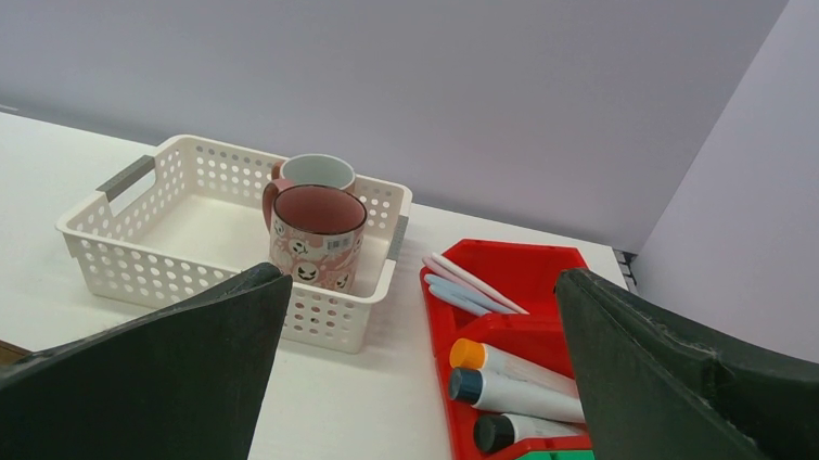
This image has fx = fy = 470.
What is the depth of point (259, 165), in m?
0.58
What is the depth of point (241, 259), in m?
0.53
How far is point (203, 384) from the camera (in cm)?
9.4
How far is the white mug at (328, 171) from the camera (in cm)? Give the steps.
Physical size ≈ 7.9 cm
Edge pixels: (282, 167), (355, 174)
Size in the image = √((355 - 282)² + (174 - 167)²) = 73 px
Depth = focal length · physical size / size in the image = 470 · 7.9 / 73 = 50.9 cm
